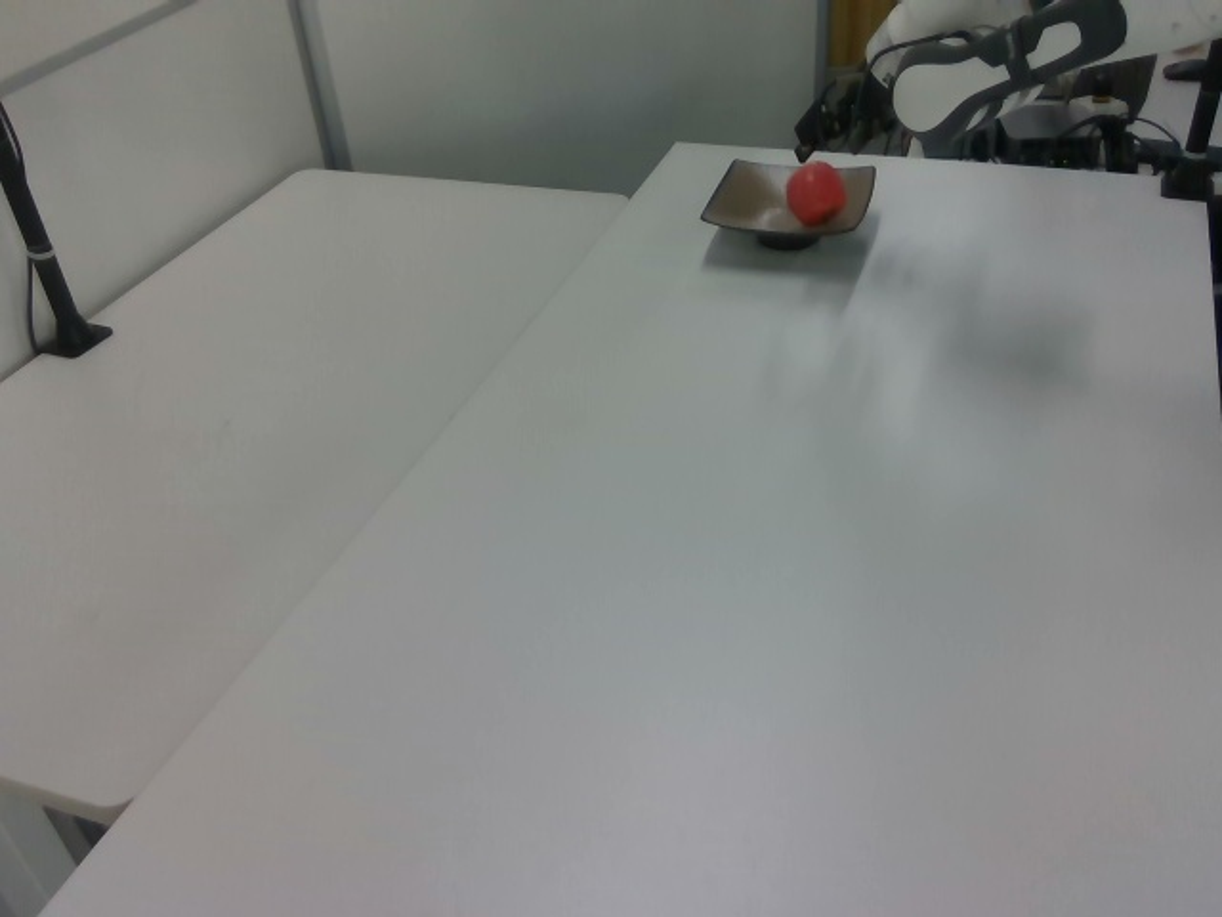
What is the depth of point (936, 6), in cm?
121.6
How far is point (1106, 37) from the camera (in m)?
1.035
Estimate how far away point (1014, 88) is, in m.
1.111
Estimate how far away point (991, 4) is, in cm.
119.1
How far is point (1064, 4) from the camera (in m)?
1.048
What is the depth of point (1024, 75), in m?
1.097
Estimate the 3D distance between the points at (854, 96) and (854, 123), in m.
0.042
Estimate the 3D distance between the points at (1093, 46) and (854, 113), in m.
0.382
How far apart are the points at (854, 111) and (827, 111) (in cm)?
3.7
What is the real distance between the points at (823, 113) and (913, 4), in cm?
17.4
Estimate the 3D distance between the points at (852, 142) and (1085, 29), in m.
0.482
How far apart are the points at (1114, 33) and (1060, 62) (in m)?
0.052
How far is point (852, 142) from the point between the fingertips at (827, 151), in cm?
4.0
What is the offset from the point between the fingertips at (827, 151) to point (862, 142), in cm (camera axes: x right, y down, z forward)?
4.3, -1.1, -0.5
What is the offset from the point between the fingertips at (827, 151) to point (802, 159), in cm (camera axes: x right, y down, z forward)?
-3.6, 1.6, -2.5
